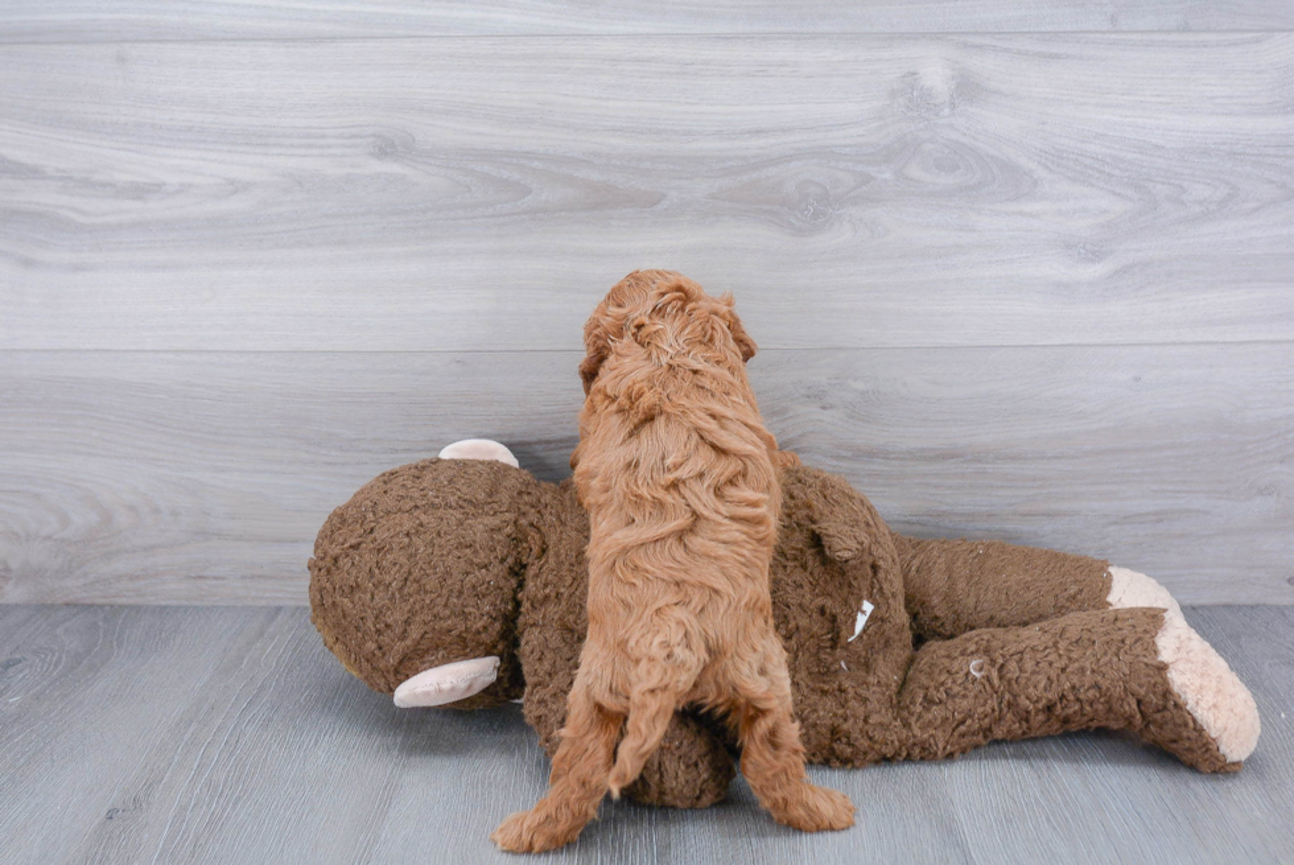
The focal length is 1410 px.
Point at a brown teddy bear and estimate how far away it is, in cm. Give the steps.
Pixel: (839, 625)
Edge pixels: (310, 572), (1248, 691)
Apparent span = sqrt((1248 - 310)^2 + (691 - 572)^2) = 946 px
Actual span ≈ 65.0 cm
Depth = focal length * actual span / apparent span = 1410 * 65.0 / 946 = 96.9 cm
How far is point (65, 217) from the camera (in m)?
1.14
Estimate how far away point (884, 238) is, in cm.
110.3
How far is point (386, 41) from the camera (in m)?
1.08
